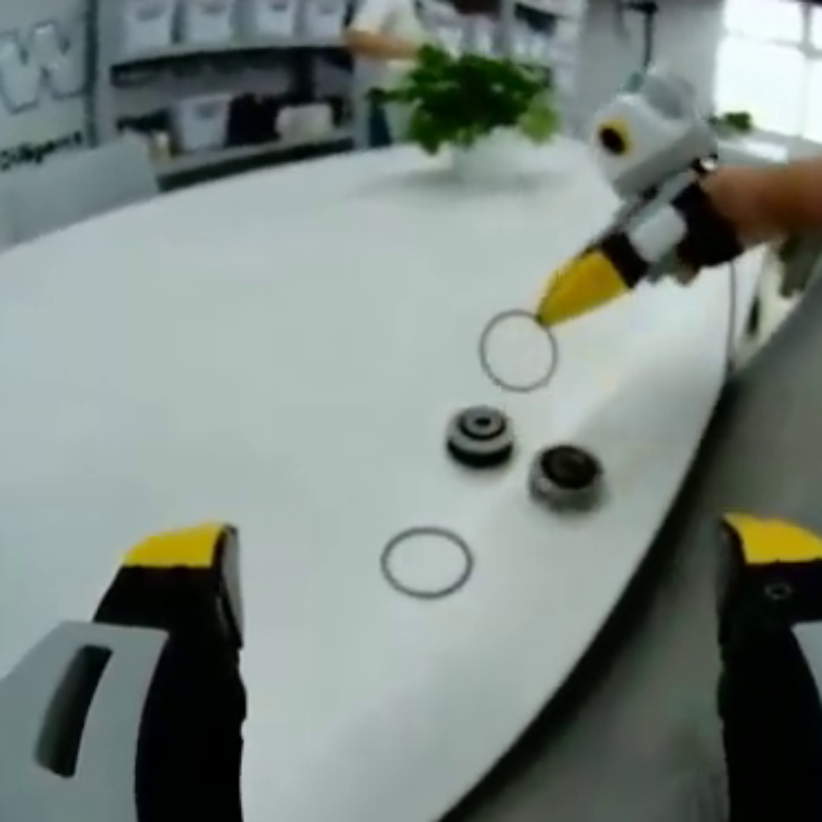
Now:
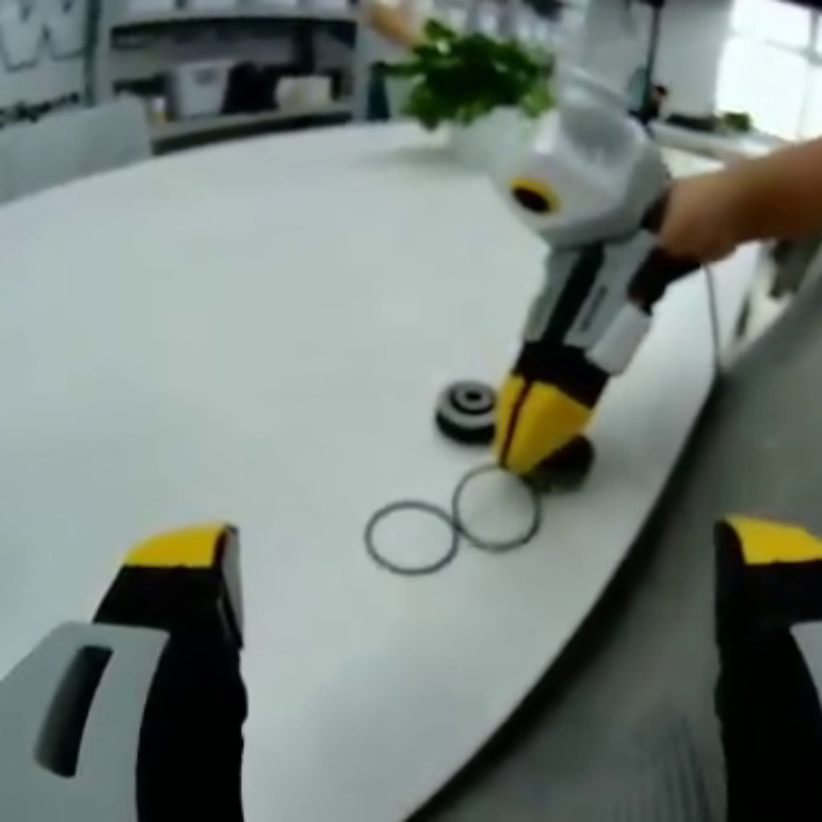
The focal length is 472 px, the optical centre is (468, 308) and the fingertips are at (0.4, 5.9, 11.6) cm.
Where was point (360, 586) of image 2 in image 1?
[377, 611]
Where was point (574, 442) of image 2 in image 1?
[583, 462]
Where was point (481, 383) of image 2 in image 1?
[489, 408]
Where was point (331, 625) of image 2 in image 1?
[350, 649]
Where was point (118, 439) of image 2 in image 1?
[136, 474]
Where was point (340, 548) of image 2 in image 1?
[357, 574]
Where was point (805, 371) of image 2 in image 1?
[811, 372]
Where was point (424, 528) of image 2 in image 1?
[438, 552]
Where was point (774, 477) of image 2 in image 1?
[782, 484]
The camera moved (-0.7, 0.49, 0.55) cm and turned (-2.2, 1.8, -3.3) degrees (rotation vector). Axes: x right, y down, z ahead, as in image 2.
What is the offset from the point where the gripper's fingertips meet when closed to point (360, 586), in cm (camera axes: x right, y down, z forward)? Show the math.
Same point in image 1: (377, 611)
Lens distortion: too large to triangulate
Depth by eye ≈ 18.5 cm
Right of the camera ≈ -5.0 cm
Down from the camera ≈ 12.7 cm
From the fingertips = (right, down, depth) - fingertips = (-5.0, 12.7, 18.5) - (0.4, 5.9, 11.6) = (-5.4, 6.8, 6.9) cm
Is that point where the fingertips would close? no
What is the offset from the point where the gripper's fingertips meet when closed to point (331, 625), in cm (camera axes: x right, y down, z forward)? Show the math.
Same point in image 1: (350, 649)
Lens distortion: too large to triangulate
Depth by eye ≈ 16.4 cm
Right of the camera ≈ -5.9 cm
Down from the camera ≈ 13.7 cm
From the fingertips = (right, down, depth) - fingertips = (-5.9, 13.7, 16.4) - (0.4, 5.9, 11.6) = (-6.3, 7.8, 4.8) cm
Is that point where the fingertips would close? no
